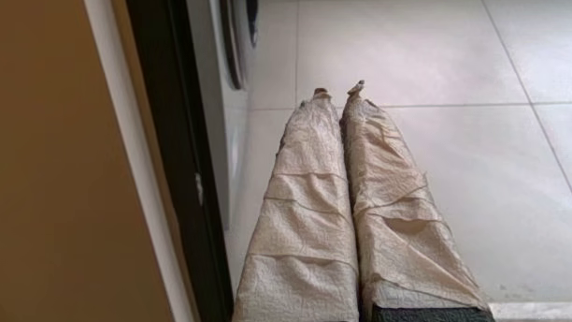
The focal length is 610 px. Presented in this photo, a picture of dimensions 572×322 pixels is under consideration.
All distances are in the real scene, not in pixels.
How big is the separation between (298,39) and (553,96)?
713mm

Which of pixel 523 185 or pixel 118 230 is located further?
pixel 523 185

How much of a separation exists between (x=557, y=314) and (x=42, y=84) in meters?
1.004

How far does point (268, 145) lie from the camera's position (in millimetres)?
1467

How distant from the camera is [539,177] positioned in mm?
1395

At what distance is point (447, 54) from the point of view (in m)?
1.708

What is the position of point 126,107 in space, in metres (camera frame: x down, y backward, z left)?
(-0.050, -0.566, 0.148)

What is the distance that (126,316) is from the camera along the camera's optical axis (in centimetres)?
72.3

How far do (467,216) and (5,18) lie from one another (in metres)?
1.066

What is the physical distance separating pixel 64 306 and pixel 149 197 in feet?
0.611

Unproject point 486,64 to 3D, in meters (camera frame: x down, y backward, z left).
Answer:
(-0.267, -1.678, -0.551)

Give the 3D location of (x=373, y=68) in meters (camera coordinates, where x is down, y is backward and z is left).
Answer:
(-0.252, -1.671, -0.238)

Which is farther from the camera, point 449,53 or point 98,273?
point 449,53

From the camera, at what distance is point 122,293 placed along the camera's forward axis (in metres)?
0.693

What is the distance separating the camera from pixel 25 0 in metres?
0.452

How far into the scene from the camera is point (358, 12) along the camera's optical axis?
6.103 feet

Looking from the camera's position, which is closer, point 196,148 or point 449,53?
point 196,148

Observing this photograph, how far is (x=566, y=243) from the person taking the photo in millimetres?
1275

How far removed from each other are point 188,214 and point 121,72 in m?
0.244

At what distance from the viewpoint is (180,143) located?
66.4 cm

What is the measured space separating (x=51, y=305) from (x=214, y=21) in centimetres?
46.0
